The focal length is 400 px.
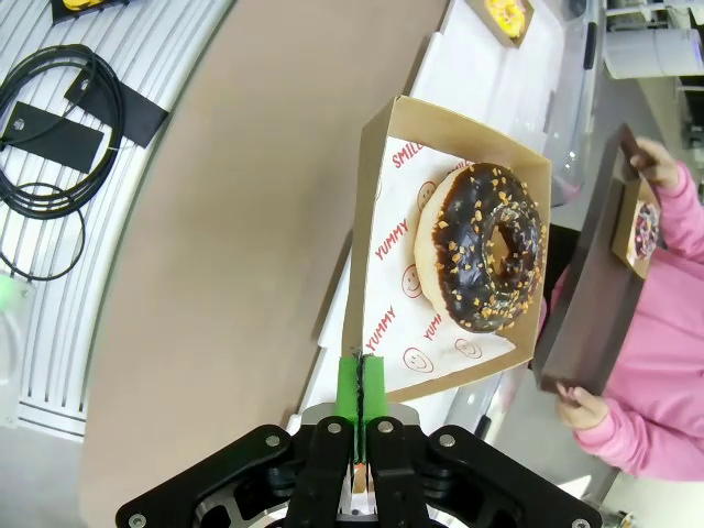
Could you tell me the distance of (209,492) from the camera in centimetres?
7.7

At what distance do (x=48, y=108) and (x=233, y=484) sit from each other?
0.56 meters

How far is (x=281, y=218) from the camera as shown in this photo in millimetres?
459

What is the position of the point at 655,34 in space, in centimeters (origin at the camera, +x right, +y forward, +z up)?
(226.0, 194.4, 177.8)

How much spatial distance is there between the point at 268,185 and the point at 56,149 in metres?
0.30

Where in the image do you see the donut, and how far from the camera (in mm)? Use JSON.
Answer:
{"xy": [484, 248], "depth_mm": 178}

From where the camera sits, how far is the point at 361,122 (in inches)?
19.22

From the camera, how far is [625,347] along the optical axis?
648 millimetres

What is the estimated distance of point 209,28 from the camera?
1.594 feet

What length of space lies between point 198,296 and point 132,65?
1.135 ft

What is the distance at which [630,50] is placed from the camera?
7.147 feet

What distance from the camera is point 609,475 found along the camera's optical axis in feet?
14.39

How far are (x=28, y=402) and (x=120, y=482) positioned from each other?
0.701ft

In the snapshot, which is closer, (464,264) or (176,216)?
(464,264)

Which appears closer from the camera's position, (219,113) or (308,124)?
(219,113)

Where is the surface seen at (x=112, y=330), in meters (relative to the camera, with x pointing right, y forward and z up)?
(-0.263, 0.380, -0.063)

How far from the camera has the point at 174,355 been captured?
42.0cm
